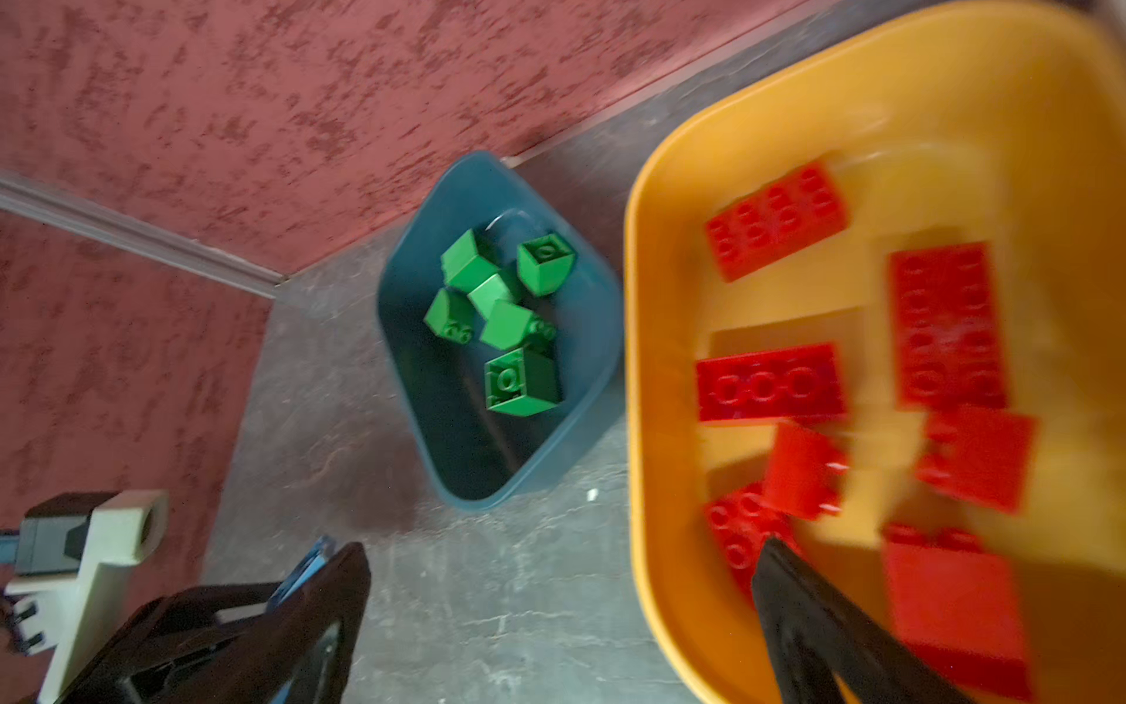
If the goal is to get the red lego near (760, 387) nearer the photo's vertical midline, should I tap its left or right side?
Right.
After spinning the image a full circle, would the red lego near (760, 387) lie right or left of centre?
Right.
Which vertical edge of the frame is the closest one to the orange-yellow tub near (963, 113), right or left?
Right.
